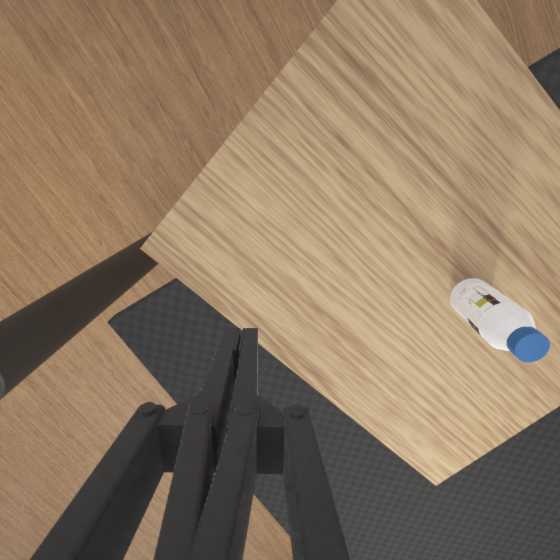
1. Need depth of the spot at pixel (355, 269) from the camera. Reply in plain English.
The z-distance from the camera to the spot at pixel (355, 269) is 41.1 centimetres.
2. Guess how far the bottle at pixel (499, 320) is from the lens. Reply in plain English.
The camera sees the bottle at pixel (499, 320) at a depth of 33.2 centimetres.
3. How far off is the spot at pixel (534, 498) from whoever took this picture? Reply in plain English.
The spot at pixel (534, 498) has a depth from the camera of 53.4 centimetres.
4. depth of the spot at pixel (543, 348)
Reply in plain English.
The distance from the camera to the spot at pixel (543, 348) comes out to 30.9 centimetres.
